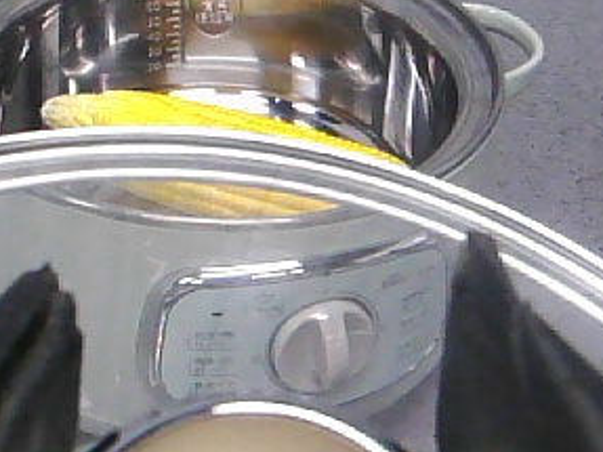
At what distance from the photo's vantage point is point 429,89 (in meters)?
0.459

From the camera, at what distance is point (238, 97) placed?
533 millimetres

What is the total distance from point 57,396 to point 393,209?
3.75 inches

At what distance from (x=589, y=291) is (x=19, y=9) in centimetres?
34.2

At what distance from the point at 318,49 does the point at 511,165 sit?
0.505 ft

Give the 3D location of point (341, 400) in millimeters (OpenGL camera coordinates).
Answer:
(14, -63, -384)

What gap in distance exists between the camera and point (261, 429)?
0.104m

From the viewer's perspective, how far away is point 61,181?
0.628ft

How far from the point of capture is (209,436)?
0.338ft

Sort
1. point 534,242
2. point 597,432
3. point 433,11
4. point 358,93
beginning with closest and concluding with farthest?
point 597,432
point 534,242
point 433,11
point 358,93

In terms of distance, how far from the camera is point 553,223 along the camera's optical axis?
568mm

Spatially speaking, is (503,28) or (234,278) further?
(503,28)

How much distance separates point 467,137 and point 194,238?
116 mm

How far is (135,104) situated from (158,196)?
0.463 feet

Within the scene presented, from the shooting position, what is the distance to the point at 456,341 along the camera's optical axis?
126 mm

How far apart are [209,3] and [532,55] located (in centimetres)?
16.5

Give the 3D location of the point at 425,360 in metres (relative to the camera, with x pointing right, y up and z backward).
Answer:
(0.048, -0.052, -0.411)

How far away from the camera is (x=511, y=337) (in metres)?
0.110

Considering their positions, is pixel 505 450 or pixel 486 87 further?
pixel 486 87

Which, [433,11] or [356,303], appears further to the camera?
[433,11]

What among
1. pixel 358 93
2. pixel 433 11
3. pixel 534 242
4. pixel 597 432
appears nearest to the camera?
pixel 597 432

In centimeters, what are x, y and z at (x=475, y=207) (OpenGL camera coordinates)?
(3.2, 0.4, -19.1)

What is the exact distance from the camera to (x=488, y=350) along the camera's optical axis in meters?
0.115
